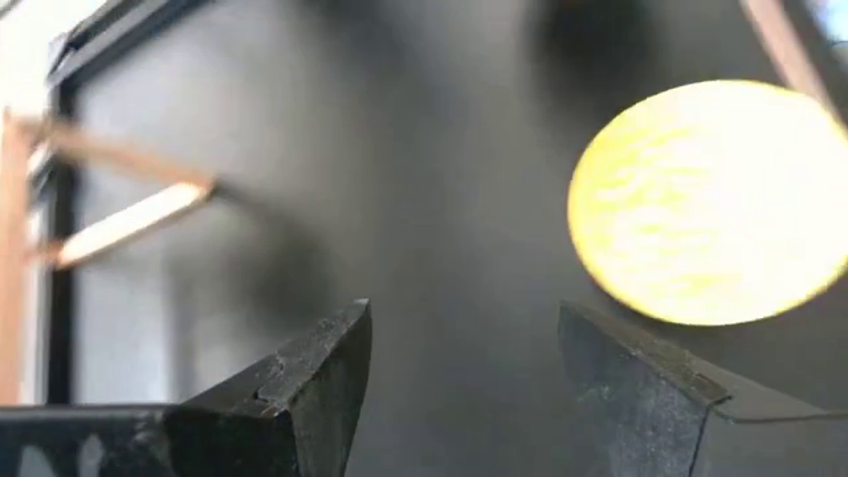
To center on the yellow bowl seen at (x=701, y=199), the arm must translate right.
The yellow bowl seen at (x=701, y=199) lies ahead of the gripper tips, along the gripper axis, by 14.5 cm.
